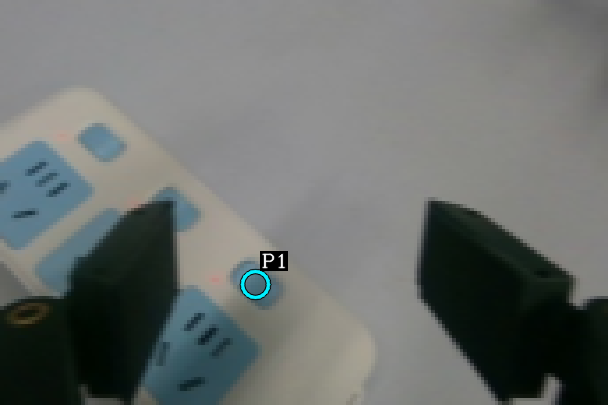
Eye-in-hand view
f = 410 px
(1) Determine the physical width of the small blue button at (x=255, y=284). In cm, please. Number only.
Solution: 1.2
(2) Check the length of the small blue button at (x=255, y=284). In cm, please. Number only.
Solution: 1.9
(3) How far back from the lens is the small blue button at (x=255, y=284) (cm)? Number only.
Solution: 15.5
